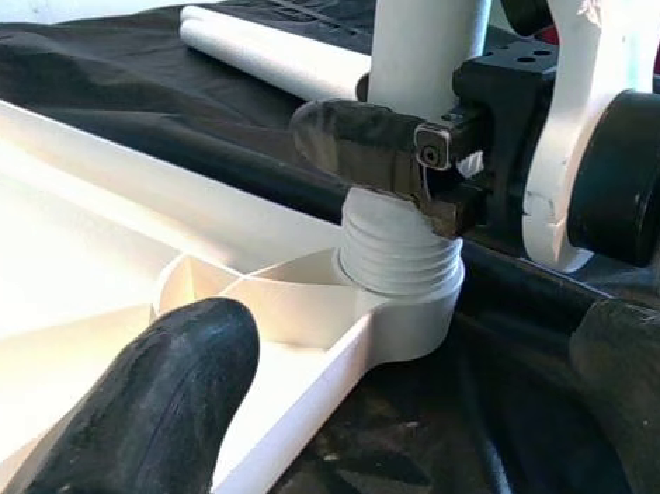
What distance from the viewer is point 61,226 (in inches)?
11.38

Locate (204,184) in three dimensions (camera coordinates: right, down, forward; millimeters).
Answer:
(-60, -30, 283)

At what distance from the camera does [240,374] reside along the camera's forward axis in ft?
0.285

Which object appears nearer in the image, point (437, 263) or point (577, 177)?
point (577, 177)

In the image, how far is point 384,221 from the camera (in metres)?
0.200

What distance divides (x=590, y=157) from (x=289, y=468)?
0.430 feet

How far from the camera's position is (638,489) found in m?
0.075

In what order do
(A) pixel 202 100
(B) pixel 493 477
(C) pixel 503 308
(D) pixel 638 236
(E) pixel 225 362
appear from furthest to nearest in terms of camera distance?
(A) pixel 202 100
(C) pixel 503 308
(B) pixel 493 477
(D) pixel 638 236
(E) pixel 225 362

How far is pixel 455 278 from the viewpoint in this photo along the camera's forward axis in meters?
0.218

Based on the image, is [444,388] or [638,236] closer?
[638,236]

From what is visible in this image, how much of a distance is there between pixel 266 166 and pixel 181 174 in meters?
0.050

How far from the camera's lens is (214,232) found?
0.936ft

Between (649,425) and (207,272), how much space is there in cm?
18.3

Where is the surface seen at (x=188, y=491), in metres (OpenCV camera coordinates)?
(-0.017, 0.030, 0.068)

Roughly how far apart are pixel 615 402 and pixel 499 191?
0.089m

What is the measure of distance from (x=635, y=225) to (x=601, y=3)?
0.168 ft

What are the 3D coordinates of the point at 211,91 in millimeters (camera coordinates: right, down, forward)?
(-94, -123, 468)

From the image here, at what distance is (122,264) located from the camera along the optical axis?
0.267m

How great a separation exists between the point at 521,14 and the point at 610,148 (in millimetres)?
41

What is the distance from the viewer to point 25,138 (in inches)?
13.59

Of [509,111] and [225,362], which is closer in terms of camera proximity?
[225,362]

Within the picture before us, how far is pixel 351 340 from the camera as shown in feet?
0.629

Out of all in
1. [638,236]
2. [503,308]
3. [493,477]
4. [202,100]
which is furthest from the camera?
[202,100]
